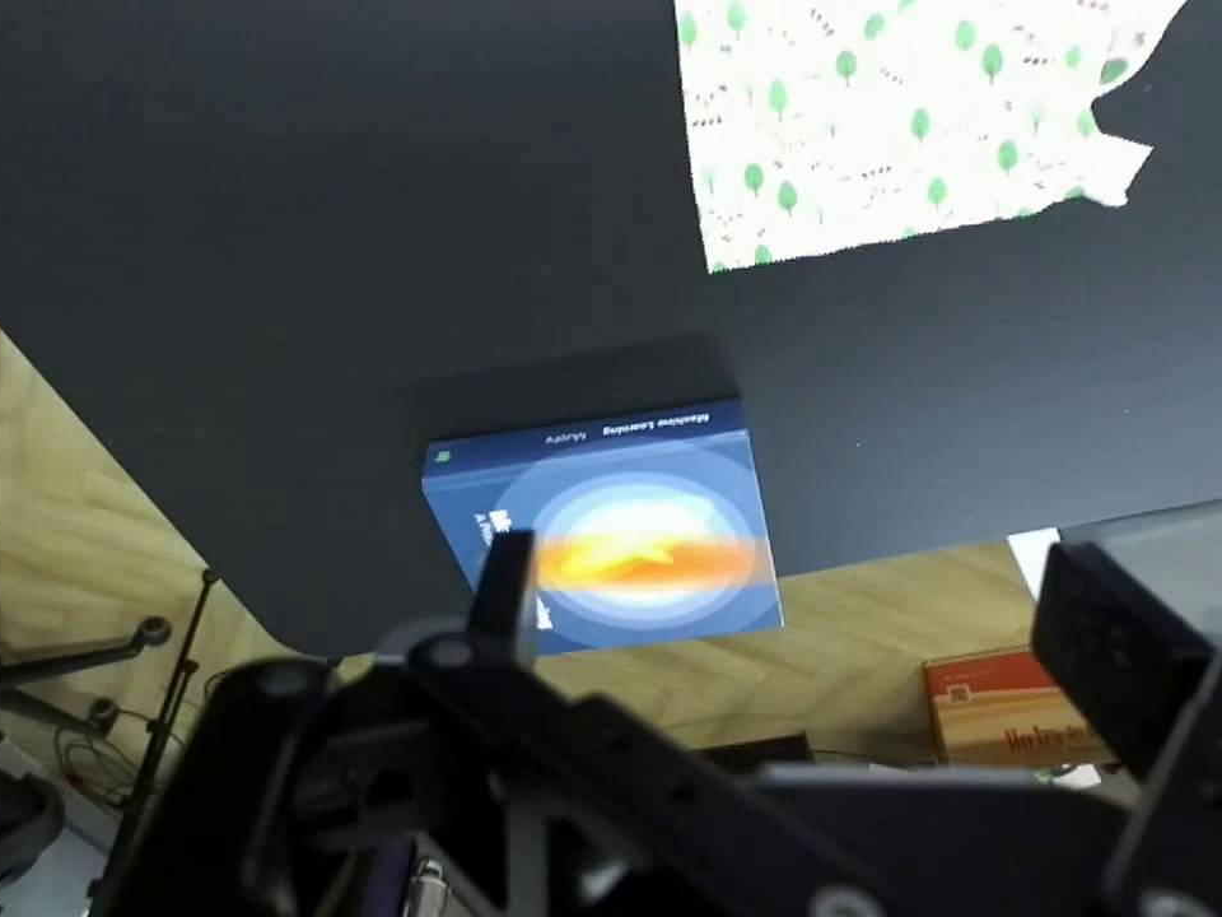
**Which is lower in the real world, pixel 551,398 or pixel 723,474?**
pixel 551,398

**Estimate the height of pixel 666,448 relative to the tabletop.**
4.0 cm

